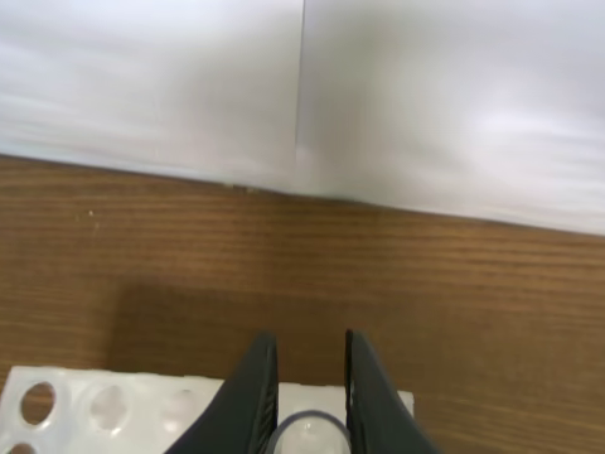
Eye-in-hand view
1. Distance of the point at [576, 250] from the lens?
Roughly 31.9 cm.
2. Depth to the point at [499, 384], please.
Roughly 27.7 cm.
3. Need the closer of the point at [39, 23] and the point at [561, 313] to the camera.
The point at [39, 23].
